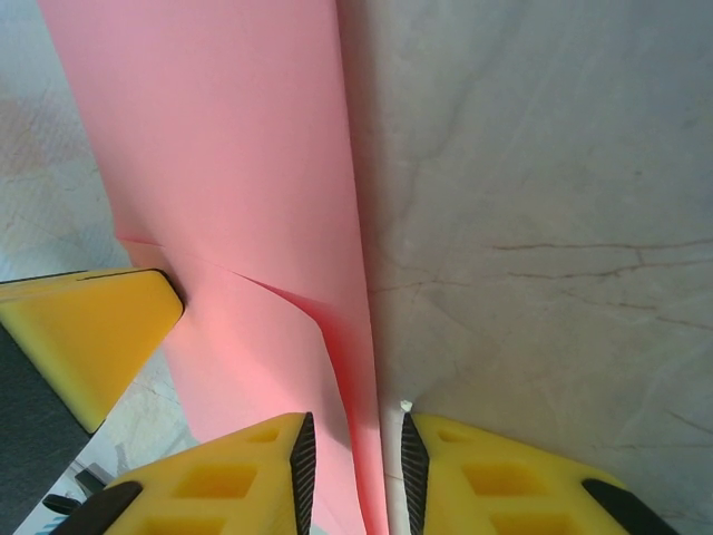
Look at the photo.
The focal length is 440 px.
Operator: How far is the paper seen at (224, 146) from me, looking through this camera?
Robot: roughly 8.8cm
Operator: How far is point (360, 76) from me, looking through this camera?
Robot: roughly 6.4cm
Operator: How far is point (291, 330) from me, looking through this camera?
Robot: roughly 10.3cm
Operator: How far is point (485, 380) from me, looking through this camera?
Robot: roughly 7.5cm
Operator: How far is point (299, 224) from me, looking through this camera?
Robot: roughly 8.5cm
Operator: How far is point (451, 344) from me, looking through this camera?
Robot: roughly 7.6cm
